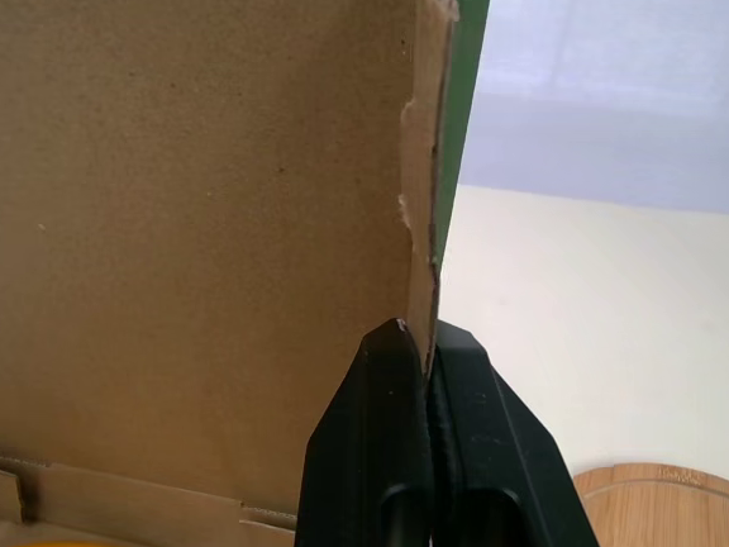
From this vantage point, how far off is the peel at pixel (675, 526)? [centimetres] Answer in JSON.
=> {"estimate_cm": 23.5}
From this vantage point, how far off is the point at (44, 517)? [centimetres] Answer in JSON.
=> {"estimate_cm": 22.3}
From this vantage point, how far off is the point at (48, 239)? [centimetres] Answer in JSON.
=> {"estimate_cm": 12.9}
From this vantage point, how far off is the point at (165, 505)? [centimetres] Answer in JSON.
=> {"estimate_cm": 19.8}
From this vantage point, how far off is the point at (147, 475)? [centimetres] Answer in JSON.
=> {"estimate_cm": 19.1}
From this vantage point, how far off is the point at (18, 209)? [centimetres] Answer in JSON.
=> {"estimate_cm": 12.5}
